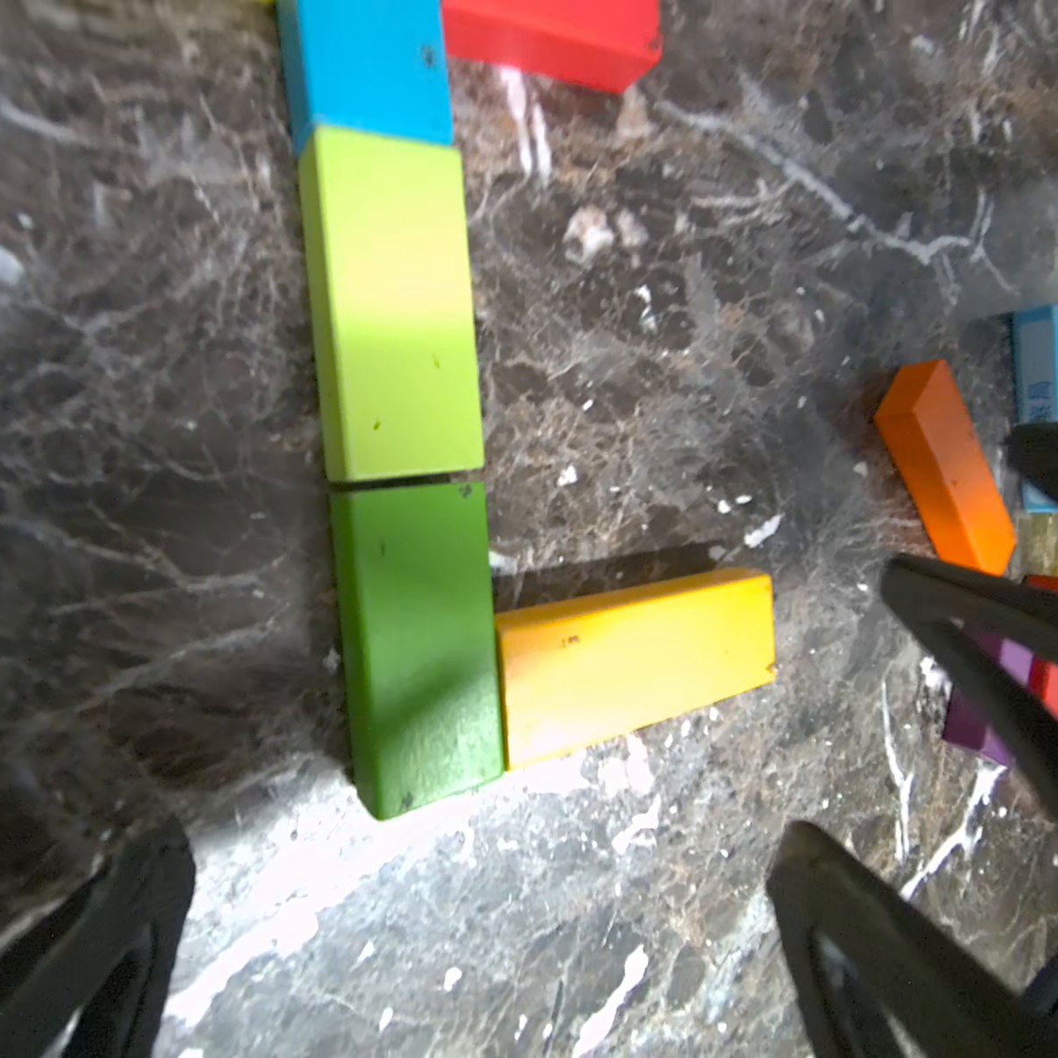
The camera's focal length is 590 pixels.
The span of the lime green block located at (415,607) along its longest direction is 5.9 centimetres.
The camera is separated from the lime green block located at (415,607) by 11.8 centimetres.
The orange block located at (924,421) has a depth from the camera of 20.9 centimetres.
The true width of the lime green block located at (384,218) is 3.2 centimetres.
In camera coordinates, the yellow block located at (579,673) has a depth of 13.7 centimetres.
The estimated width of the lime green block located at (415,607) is 3.1 centimetres.
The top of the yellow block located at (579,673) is 1.5 centimetres above the work surface.
